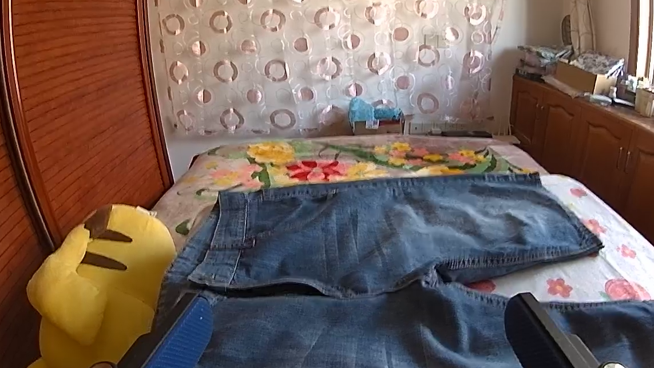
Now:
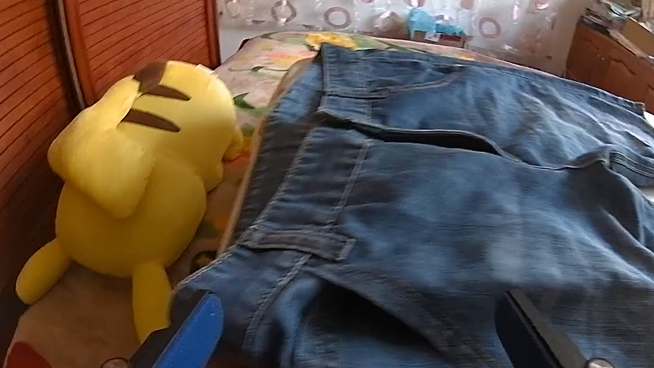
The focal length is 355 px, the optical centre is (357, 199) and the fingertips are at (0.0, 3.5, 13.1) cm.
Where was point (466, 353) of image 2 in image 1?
out of view
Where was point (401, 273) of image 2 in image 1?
out of view
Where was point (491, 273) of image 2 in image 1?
out of view
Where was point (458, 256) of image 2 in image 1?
out of view
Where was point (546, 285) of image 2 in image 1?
out of view
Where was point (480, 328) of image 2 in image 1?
out of view
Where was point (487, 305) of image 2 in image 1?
out of view
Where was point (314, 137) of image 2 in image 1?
[181, 299]
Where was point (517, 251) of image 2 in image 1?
out of view
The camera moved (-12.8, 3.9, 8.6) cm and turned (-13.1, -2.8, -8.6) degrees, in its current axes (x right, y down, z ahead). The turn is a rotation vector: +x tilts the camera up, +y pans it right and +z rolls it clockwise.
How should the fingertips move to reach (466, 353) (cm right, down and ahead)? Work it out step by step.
Match in image 1: out of view, so can't triangulate
Estimated depth: about 13.7 cm
Right of the camera: about 4.7 cm
Down from the camera: about 6.6 cm
Offset = (right, down, depth) - fingertips = (4.7, 6.6, 13.7) - (0.0, 3.5, 13.1) = (4.7, 3.1, 0.6) cm
Is that point where the fingertips would close? no
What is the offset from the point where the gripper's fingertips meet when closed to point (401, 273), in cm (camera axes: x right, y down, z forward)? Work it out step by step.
Match in image 1: out of view, so can't triangulate
Estimated depth: about 15.7 cm
Right of the camera = (x - centre x) * depth / focal length = (401 - 357) * 15.7 / 355 = 1.9 cm
Down from the camera = (y - centre y) * depth / focal length = (273 - 199) * 15.7 / 355 = 3.3 cm
Offset = (right, down, depth) - fingertips = (1.9, 3.3, 15.7) - (0.0, 3.5, 13.1) = (1.9, -0.2, 2.6) cm
Is that point where the fingertips would close? no
